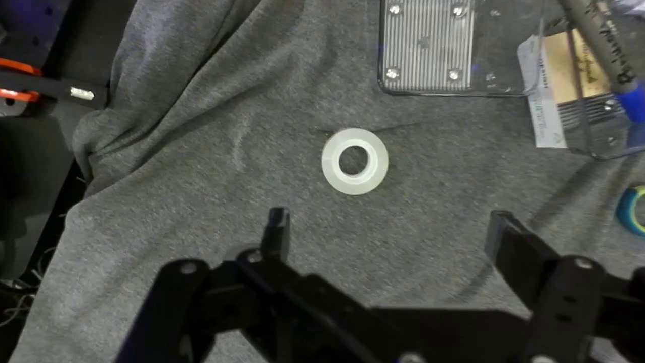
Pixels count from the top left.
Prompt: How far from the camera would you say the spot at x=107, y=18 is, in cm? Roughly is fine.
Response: 30 cm.

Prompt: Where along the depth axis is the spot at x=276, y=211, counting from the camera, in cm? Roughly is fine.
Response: 15 cm.

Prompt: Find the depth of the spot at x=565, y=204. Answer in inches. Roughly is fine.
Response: 13 in.

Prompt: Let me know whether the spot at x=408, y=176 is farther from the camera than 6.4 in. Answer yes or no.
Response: Yes.

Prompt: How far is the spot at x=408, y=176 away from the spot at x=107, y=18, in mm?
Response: 277 mm.

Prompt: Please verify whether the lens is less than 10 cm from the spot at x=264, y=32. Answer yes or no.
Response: No.

